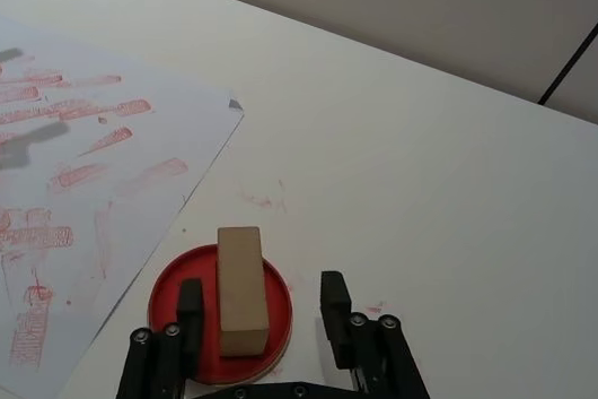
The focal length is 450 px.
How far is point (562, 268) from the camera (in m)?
0.249
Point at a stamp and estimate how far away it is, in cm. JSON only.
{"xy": [242, 285], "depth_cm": 17.7}
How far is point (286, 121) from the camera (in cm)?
29.4
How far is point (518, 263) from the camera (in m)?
0.247
